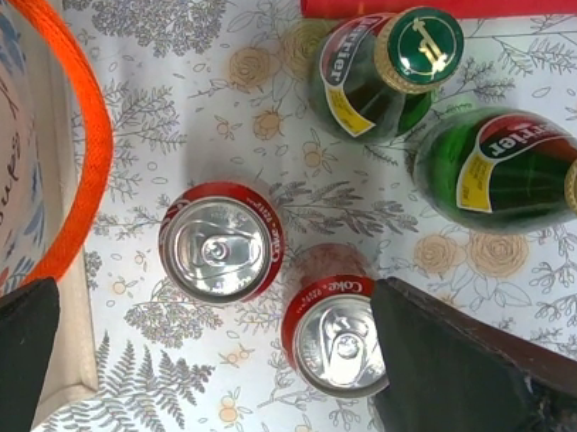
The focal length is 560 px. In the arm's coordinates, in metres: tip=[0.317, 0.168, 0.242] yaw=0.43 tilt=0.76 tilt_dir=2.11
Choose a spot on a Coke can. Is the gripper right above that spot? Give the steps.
Coke can: pixel (220, 232)
Spot straight below the gripper: (246, 226)
Gap right in the picture ~ -0.013 m
Gap up in the picture ~ -0.003 m
Picture right, in the arm's axes = (cos(yaw), sin(yaw)) = (cos(0.43), sin(0.43)) = (0.909, 0.417)
Picture up, in the arm's axes = (-sin(yaw), cos(yaw)) = (-0.417, 0.909)
Move = gap right * picture right + gap up * picture up = -0.013 * (0.909, 0.417) + (-0.003) * (-0.417, 0.909) = (-0.011, -0.008) m
Target = tip + move = (0.317, 0.168) + (-0.011, -0.008) = (0.306, 0.160) m
Distance to move = sqrt((-0.011)**2 + (-0.008)**2) = 0.014 m
Lined up (within 0.02 m)? 0.014 < 0.02, so yes
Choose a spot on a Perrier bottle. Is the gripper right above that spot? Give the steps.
Perrier bottle: pixel (498, 169)
Spot straight below the gripper: (246, 226)
Gap right in the picture ~ 0.111 m
Gap up in the picture ~ 0.028 m
Picture right, in the arm's axes = (cos(yaw), sin(yaw)) = (cos(0.43), sin(0.43)) = (0.909, 0.417)
Picture up, in the arm's axes = (-sin(yaw), cos(yaw)) = (-0.417, 0.909)
Move = gap right * picture right + gap up * picture up = 0.111 * (0.909, 0.417) + 0.028 * (-0.417, 0.909) = (0.089, 0.072) m
Target = tip + move = (0.317, 0.168) + (0.089, 0.072) = (0.406, 0.240) m
Distance to move = sqrt(0.089**2 + 0.072**2) = 0.114 m
Lined up (within 0.02 m)? 0.114 >= 0.02, so no
